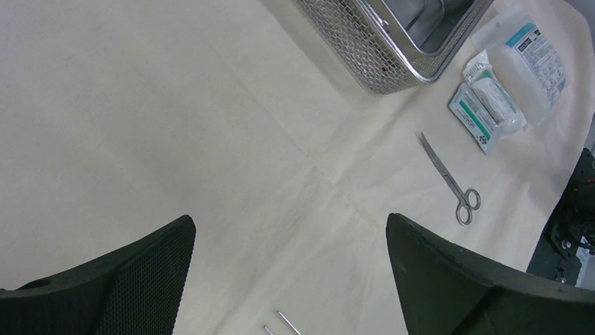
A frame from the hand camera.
Moving straight along its axis, the tool tip reaches the level of the cloth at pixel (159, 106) after 13.5 centimeters.
The gripper's remaining advance to be level with the scissors at pixel (466, 205) is 16.4 centimeters.
The side-to-side move that centers the gripper on the scissors at pixel (466, 205) is 22.5 centimeters right.
